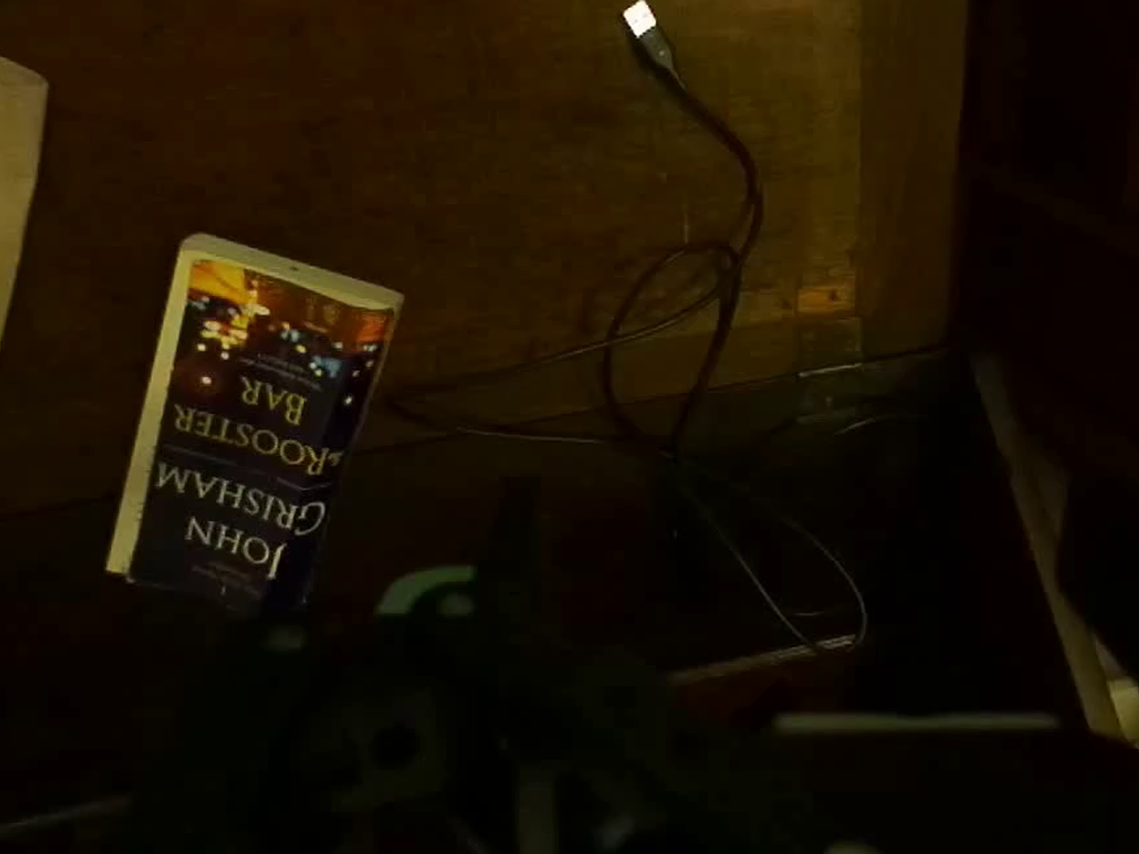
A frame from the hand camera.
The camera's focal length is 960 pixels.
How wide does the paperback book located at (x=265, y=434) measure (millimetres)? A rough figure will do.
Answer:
It measures about 104 mm.
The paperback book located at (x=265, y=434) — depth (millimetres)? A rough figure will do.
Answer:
Its depth is about 497 mm.
